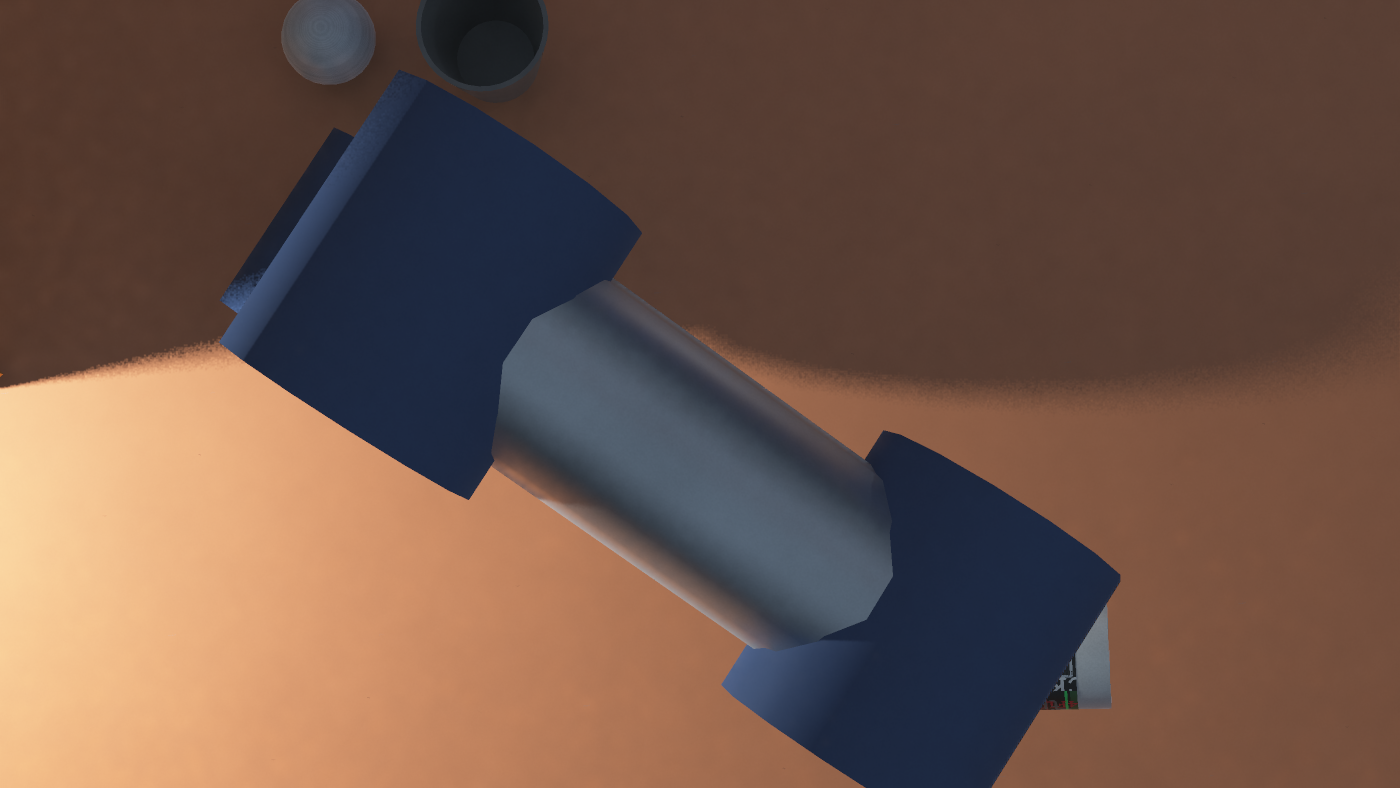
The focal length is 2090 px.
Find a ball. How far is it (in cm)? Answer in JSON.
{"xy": [328, 40], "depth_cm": 124.7}
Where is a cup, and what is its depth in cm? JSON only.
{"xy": [484, 44], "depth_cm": 129.9}
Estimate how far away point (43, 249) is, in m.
1.294
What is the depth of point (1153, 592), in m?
1.282
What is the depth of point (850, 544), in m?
0.709
